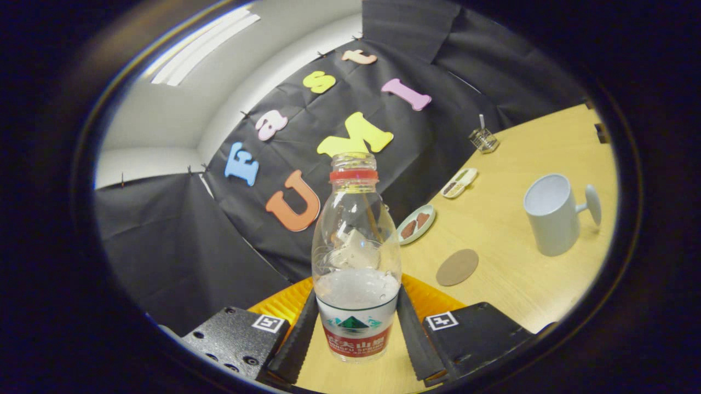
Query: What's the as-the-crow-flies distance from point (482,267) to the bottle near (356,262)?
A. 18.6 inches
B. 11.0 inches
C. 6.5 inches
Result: B
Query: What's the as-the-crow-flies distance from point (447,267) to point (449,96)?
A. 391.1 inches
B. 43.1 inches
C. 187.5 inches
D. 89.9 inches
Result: B
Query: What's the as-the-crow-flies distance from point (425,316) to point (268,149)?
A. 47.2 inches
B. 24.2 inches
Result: A
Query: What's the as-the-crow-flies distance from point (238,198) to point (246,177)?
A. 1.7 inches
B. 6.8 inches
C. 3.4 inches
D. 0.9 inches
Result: B
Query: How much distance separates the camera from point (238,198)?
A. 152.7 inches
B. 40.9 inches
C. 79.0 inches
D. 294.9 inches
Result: B
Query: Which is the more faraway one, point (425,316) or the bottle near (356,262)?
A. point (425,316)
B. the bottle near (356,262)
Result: B
